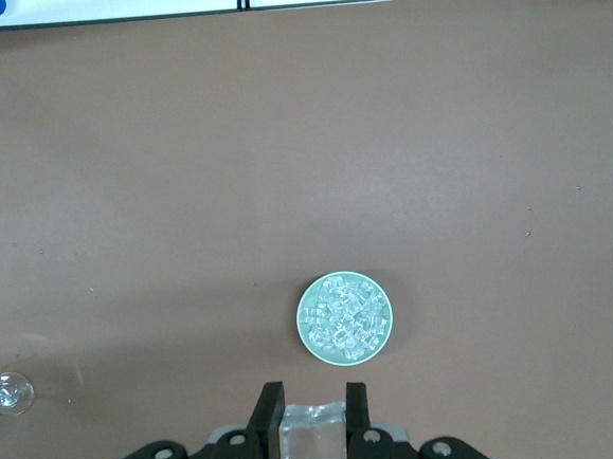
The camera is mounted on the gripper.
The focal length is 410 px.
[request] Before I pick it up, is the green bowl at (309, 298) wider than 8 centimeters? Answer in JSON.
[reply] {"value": true}
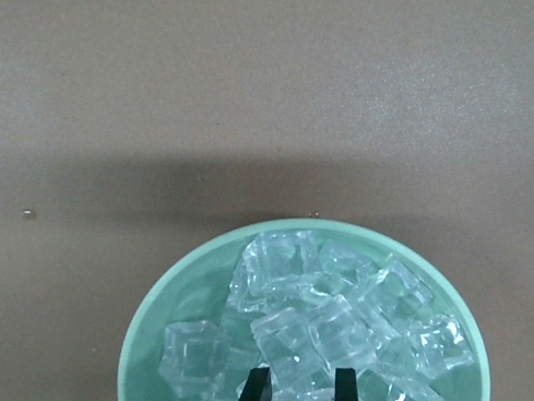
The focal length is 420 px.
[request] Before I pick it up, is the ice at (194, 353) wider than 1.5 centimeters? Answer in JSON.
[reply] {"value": true}
